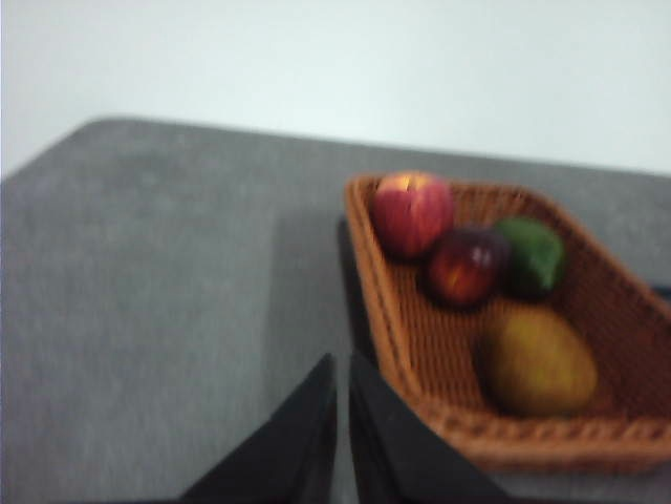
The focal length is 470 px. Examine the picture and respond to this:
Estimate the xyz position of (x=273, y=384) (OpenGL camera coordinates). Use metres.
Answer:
(-0.042, -0.079, -0.285)

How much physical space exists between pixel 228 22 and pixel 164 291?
1.391 feet

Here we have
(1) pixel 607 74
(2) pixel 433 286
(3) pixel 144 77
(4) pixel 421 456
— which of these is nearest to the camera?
(4) pixel 421 456

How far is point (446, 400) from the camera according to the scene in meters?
0.282

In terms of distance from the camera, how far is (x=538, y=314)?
11.24 inches

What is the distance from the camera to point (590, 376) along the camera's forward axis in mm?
255

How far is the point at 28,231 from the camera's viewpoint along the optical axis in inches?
15.44

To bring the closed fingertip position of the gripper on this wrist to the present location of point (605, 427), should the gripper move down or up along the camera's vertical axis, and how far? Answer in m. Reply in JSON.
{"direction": "down", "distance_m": 0.046}

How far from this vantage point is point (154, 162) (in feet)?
1.797

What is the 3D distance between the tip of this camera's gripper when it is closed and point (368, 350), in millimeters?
203

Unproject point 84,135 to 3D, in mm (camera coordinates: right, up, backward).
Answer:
(-321, 145, -593)

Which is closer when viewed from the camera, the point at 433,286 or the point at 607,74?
the point at 433,286

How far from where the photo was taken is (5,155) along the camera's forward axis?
2.248ft

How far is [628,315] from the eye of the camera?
0.315 m

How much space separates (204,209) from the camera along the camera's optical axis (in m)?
0.465

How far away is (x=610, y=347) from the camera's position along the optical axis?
31.7 cm

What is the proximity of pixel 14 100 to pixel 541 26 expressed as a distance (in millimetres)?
722

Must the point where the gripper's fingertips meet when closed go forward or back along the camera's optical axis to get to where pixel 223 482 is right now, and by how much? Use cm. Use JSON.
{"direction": "back", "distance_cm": 5.2}

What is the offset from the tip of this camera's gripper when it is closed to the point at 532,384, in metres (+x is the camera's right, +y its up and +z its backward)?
(0.098, -0.040, -0.129)

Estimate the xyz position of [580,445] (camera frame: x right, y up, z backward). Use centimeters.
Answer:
(10.0, -8.2, -20.2)

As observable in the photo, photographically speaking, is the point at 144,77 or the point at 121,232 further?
the point at 144,77

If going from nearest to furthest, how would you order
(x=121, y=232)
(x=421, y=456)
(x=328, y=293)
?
(x=421, y=456), (x=328, y=293), (x=121, y=232)

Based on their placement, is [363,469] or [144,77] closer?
[363,469]

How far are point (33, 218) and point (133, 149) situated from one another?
192 mm

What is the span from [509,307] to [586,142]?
1.640 ft

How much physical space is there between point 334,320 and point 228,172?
0.920 feet

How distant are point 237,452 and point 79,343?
26.0 centimetres
